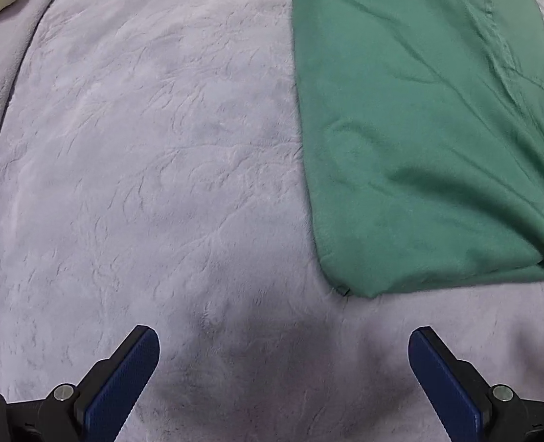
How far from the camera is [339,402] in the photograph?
17.2cm

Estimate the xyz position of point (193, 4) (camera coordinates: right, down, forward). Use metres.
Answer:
(-0.069, -0.188, 0.205)

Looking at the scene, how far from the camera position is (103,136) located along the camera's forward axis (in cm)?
20.0

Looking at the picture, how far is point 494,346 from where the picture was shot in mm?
175

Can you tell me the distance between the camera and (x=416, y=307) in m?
0.186

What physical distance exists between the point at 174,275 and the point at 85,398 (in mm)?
127

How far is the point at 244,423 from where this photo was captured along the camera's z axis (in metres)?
0.168

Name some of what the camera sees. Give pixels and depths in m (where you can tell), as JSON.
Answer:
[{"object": "lilac blanket", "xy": [163, 152], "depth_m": 0.198}, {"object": "green garment", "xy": [418, 103]}]

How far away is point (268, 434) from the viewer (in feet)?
0.544

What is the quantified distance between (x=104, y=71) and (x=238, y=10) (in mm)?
124

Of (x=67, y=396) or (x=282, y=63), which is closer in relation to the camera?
(x=67, y=396)

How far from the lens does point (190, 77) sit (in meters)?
0.205

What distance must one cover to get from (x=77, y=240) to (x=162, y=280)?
76 millimetres

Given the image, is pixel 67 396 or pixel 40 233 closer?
pixel 67 396

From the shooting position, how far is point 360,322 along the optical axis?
0.184 meters

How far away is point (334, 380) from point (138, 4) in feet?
1.161

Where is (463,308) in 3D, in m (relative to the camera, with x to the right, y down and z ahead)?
(0.142, 0.063, 0.185)

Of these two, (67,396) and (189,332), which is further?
(189,332)
